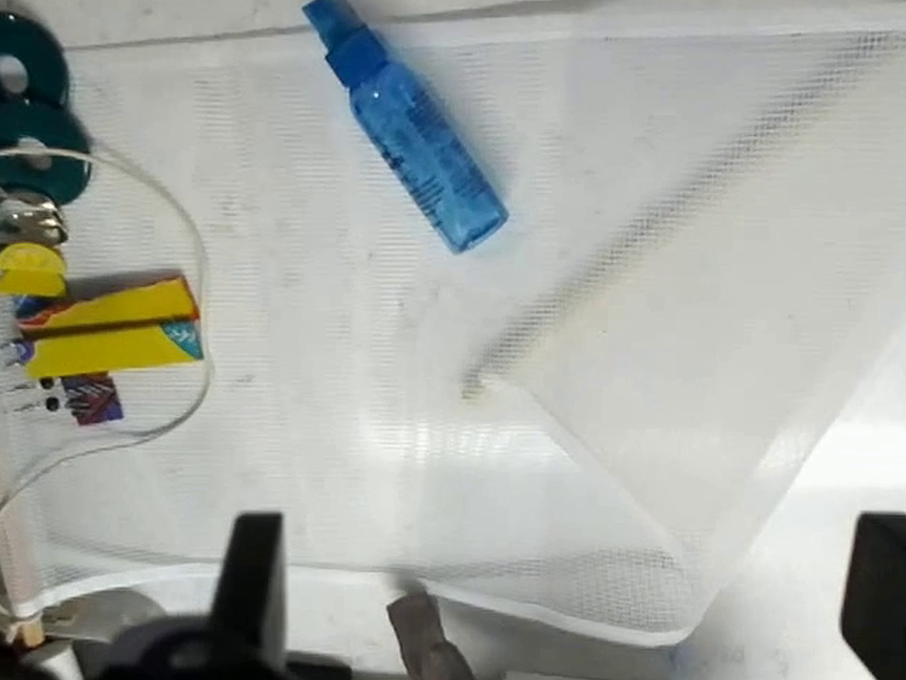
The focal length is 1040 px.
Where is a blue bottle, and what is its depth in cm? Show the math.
Pixel: (423, 142)
Endpoints: (368, 139), (435, 93)
Apparent size = √((435 - 368)² + (139 - 93)²) = 81 px
Real size ≈ 3.5 cm
Distance from the camera = focal length · real size / apparent size = 1040 · 3.5 / 81 = 44.9 cm
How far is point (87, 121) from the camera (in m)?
0.500
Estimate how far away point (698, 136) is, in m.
0.446
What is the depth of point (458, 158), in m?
0.455
